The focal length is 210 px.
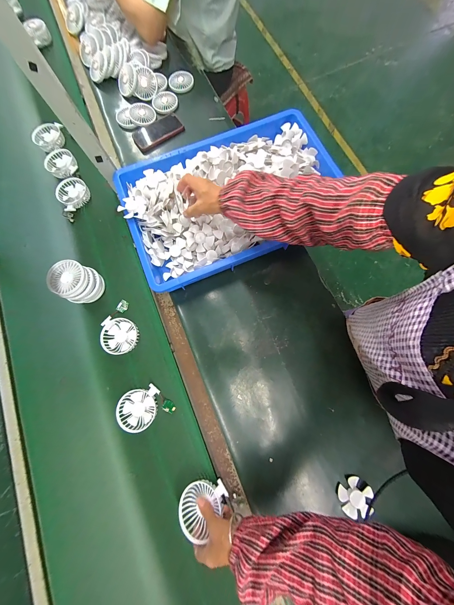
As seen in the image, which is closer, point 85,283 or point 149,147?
point 85,283

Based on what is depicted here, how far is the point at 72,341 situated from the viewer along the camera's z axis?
0.560 metres

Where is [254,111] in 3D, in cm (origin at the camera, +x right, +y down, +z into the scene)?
(20.6, -141.7, 155.3)

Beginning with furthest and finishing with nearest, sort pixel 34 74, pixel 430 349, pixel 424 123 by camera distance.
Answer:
pixel 424 123
pixel 34 74
pixel 430 349

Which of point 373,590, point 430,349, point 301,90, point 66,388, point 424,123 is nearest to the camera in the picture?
point 430,349

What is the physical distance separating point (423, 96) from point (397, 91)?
0.552 feet

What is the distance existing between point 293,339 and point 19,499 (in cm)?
67.8

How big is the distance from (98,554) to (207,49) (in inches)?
66.41

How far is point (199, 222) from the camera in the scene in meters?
0.540

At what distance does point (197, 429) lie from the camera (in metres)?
0.494

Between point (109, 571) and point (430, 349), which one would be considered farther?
point (109, 571)

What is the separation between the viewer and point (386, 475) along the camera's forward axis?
1.457 feet

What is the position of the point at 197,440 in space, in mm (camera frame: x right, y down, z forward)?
(-69, 320, 487)

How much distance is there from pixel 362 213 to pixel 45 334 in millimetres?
715

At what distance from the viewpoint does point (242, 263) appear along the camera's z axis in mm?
576

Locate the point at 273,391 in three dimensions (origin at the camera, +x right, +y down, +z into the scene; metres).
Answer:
(0.112, 0.214, 0.501)

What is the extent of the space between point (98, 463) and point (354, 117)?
2266 millimetres

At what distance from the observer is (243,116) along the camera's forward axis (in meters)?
1.221

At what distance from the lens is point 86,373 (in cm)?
54.0

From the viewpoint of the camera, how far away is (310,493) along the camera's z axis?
457 millimetres

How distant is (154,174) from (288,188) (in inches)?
15.50

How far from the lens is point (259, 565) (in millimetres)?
309

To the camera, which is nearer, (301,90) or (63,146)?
(63,146)
